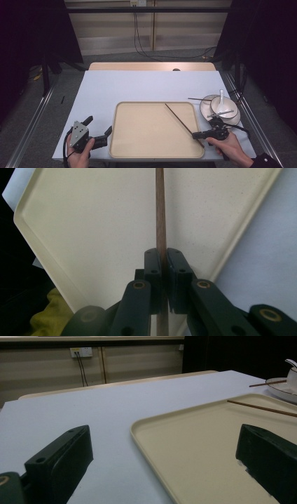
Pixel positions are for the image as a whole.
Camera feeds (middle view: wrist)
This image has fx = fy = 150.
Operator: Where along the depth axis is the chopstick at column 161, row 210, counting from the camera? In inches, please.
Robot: Approximately 4.7 in
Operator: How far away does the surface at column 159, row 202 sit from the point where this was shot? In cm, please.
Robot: Approximately 12.2 cm
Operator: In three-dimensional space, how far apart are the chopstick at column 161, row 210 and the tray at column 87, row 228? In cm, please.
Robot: Approximately 10.8 cm
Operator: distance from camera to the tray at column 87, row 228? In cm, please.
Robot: Approximately 18.7 cm
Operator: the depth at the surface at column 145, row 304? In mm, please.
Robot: Approximately 59 mm
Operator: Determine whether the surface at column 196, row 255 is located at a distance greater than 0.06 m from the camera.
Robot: Yes
